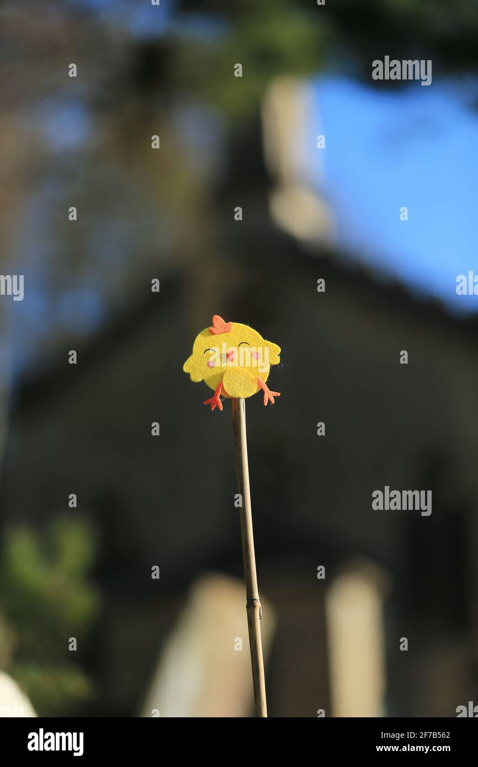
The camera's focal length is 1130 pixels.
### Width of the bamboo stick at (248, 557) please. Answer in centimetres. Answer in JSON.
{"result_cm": 0.5}

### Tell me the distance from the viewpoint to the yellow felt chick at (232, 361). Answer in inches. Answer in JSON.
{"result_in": 20.6}

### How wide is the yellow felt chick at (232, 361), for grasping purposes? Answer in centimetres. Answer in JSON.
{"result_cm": 4.6}

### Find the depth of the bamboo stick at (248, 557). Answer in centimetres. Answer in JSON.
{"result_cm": 49.8}

